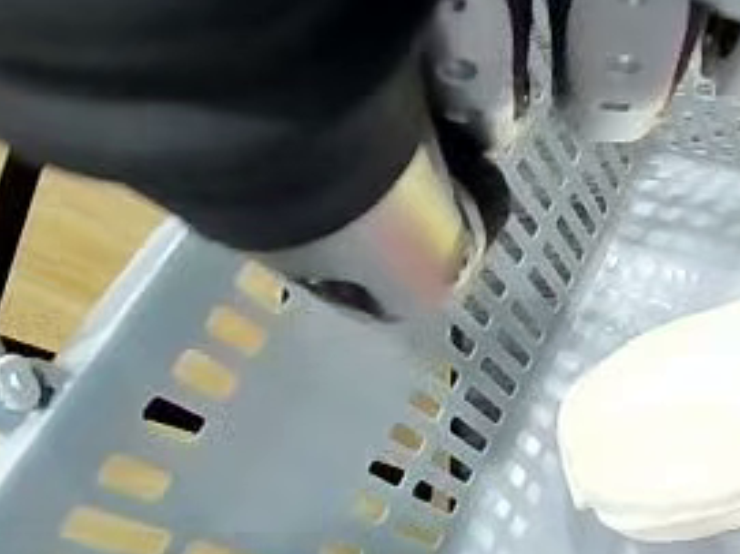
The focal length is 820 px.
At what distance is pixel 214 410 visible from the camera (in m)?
0.222

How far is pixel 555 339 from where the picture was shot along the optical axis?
0.333 meters

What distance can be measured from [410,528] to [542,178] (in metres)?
0.133

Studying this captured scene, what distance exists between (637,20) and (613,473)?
0.208 meters

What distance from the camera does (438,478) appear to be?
30.9 cm

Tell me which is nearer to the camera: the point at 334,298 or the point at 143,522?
the point at 334,298

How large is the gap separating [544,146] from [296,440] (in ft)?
0.436

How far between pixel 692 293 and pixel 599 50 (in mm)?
249

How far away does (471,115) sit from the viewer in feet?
0.325

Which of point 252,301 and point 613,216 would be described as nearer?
point 252,301

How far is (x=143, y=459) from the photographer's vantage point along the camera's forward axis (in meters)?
0.212

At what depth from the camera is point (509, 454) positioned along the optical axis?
1.061 ft

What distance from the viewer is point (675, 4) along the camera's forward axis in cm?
7.8

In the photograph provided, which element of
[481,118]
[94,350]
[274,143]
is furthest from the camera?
[94,350]

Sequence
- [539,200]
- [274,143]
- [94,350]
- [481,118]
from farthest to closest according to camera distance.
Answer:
[539,200]
[94,350]
[481,118]
[274,143]

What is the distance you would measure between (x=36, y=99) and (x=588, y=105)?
0.200ft

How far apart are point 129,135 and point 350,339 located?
184mm

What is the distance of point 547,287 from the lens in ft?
1.061

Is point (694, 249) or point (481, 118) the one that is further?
point (694, 249)

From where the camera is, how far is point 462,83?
0.311 ft

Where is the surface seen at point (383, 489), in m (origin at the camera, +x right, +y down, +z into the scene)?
(0.006, 0.070, 0.286)

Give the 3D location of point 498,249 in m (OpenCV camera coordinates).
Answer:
(0.046, -0.010, 0.292)

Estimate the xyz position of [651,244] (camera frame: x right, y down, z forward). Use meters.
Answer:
(0.116, -0.013, 0.330)
